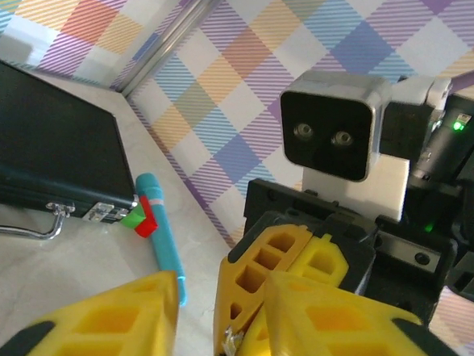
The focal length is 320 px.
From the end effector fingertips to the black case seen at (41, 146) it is 14 in.
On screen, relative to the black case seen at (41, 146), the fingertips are lower.
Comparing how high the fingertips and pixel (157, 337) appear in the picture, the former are higher.
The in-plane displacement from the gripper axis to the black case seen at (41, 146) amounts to 9 in to the left and 3 in down.
